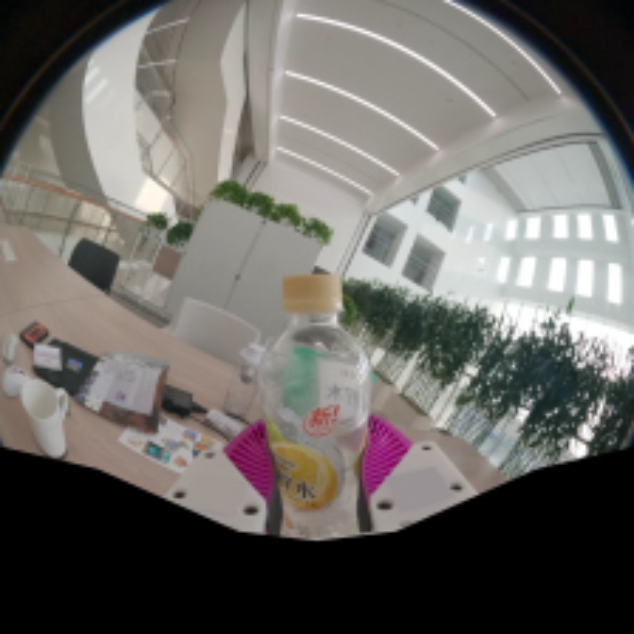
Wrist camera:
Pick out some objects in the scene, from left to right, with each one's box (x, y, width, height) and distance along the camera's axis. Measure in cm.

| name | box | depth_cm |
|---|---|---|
| colorful printed paper | [119, 419, 105, 54] | 37.9 |
| green plant | [144, 212, 26, 17] | 257.1 |
| white chair | [167, 297, 93, 68] | 100.3 |
| white cabinet | [167, 201, 156, 139] | 280.2 |
| green plant | [167, 221, 25, 25] | 276.3 |
| green plant | [209, 181, 40, 26] | 274.1 |
| green plant | [243, 192, 32, 26] | 286.2 |
| green plant | [272, 204, 31, 25] | 295.1 |
| green plant | [297, 218, 37, 28] | 306.7 |
| green plant | [359, 280, 49, 77] | 472.0 |
| green plant | [416, 297, 79, 91] | 272.3 |

